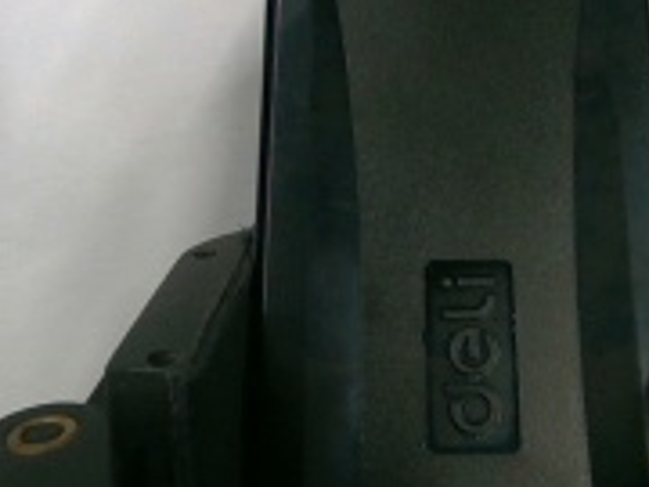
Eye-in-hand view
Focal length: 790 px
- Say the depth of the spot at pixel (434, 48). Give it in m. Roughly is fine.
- About 0.09 m
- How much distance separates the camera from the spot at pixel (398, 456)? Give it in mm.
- About 76 mm
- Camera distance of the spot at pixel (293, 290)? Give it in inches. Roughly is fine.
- About 3 in
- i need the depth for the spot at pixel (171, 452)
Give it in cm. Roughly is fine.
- About 7 cm
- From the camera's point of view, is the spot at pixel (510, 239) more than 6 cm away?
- Yes
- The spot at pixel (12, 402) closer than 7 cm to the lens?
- No
